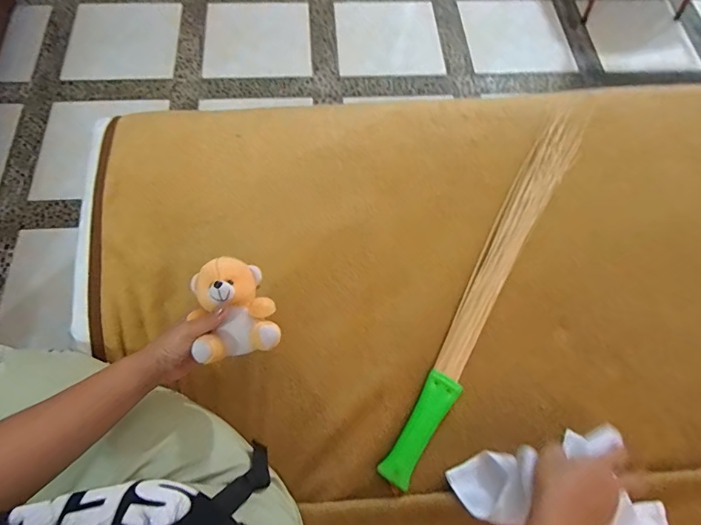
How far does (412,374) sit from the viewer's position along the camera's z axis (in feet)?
2.027

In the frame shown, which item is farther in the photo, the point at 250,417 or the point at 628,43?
the point at 628,43

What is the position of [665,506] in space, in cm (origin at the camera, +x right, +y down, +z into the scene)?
(41.4, 32.2, 58.4)

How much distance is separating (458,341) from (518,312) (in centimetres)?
12.9

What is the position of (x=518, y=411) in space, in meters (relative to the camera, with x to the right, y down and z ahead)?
(0.242, 0.216, 0.630)

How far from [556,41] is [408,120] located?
4.434 ft

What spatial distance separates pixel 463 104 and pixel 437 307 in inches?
16.71

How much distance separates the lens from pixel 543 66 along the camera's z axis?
1.716 m

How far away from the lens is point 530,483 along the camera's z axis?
0.516m

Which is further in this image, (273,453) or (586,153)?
(586,153)

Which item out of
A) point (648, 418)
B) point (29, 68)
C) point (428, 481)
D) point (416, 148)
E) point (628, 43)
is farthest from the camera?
point (628, 43)

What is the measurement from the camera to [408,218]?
73.2cm

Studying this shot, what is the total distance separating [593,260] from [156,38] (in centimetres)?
184.1

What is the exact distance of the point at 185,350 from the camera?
490mm

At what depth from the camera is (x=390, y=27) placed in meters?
1.743

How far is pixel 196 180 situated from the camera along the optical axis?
2.425 ft

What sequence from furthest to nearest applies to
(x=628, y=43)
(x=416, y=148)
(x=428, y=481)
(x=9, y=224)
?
(x=628, y=43) → (x=9, y=224) → (x=416, y=148) → (x=428, y=481)

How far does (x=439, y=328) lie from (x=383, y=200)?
23.9cm

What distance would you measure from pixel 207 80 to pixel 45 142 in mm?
613

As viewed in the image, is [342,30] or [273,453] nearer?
[273,453]

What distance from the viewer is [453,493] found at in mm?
559

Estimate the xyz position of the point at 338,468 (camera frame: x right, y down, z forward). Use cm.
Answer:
(-1.7, 28.0, 57.6)

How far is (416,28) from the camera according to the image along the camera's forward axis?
1746 millimetres
